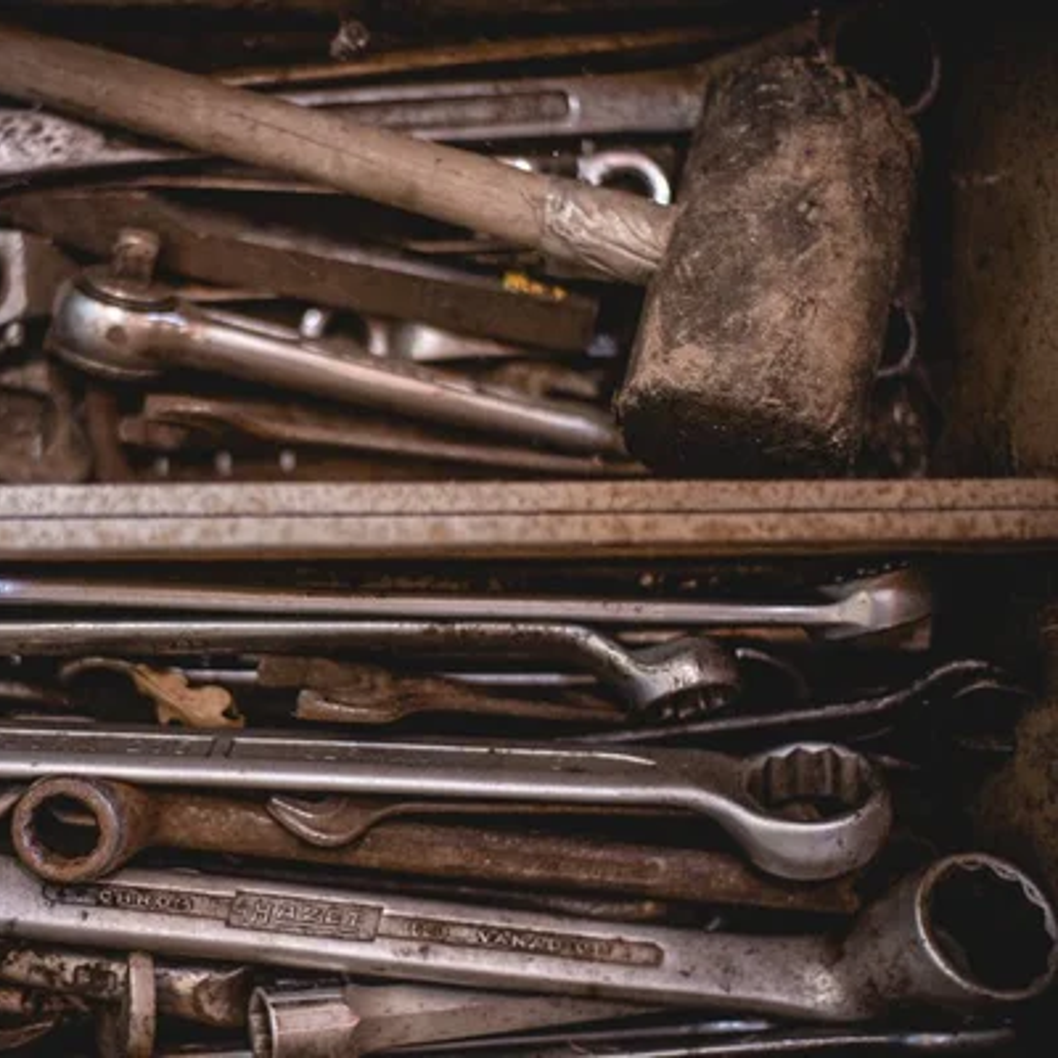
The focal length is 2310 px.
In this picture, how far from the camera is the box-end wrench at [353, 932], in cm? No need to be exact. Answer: 51 cm
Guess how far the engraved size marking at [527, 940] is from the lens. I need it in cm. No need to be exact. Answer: 51 cm
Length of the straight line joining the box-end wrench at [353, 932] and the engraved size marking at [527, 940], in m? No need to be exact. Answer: 0.04 m
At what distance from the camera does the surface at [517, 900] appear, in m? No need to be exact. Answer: 0.52 m
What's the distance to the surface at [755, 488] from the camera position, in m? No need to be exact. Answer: 0.50 m
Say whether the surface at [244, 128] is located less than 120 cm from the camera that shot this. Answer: yes
